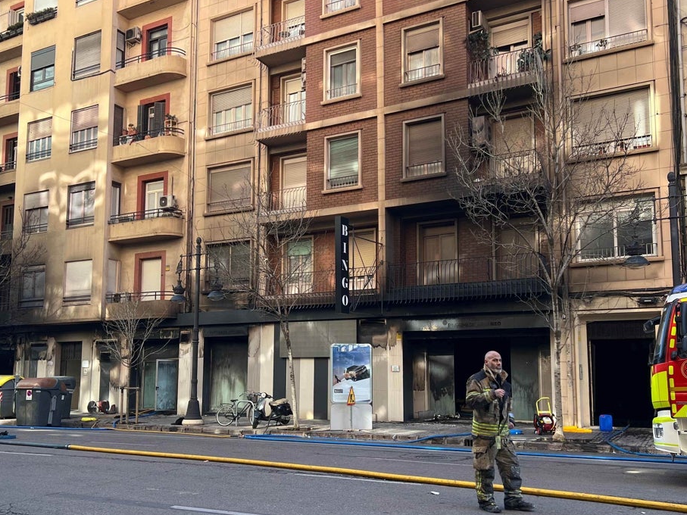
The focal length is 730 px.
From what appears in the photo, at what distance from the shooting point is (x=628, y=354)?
821 inches

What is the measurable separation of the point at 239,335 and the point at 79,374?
28.0ft

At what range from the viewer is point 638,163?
20.5 m

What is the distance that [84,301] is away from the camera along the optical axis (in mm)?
30018

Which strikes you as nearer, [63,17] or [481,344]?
[481,344]

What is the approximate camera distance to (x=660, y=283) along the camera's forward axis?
1991cm

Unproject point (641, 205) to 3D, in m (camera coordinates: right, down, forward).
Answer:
(8.20, -1.42, 20.31)

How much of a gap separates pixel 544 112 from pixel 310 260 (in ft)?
32.8

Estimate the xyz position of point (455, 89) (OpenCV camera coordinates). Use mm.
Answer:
(3520, -5268, 23212)

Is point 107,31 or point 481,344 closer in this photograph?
point 481,344

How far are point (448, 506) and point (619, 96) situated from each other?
16.3 m

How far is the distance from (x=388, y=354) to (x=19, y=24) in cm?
2548

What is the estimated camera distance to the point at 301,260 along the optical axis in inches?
1040

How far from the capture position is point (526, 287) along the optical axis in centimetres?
2092

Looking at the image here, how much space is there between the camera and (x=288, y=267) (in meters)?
26.0

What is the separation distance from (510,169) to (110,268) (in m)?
17.4

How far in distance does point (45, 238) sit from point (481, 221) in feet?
64.4

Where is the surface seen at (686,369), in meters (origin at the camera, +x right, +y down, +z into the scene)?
(4.84, 1.58, 10.38)

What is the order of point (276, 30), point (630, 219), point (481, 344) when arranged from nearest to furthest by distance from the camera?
point (630, 219), point (481, 344), point (276, 30)

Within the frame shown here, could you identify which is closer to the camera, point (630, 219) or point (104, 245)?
point (630, 219)

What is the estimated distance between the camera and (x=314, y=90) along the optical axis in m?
26.4

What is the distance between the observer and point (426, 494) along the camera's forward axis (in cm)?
921

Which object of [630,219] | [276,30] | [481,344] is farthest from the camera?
[276,30]
